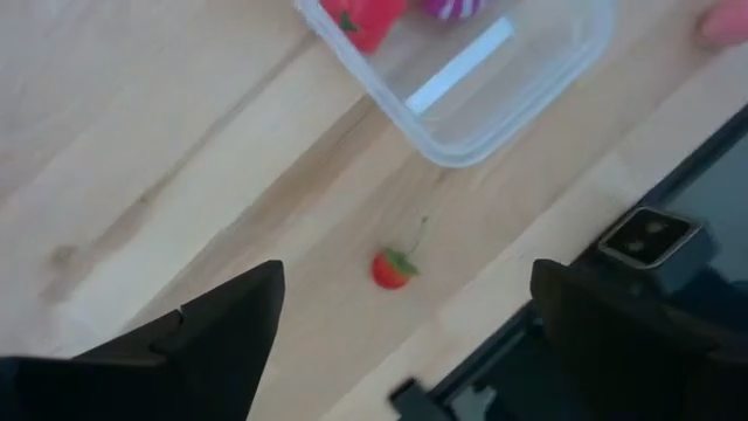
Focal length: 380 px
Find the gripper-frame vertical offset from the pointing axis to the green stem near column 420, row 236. Down 4.5 cm
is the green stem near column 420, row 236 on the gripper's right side Yes
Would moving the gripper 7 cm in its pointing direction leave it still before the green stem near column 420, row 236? Yes
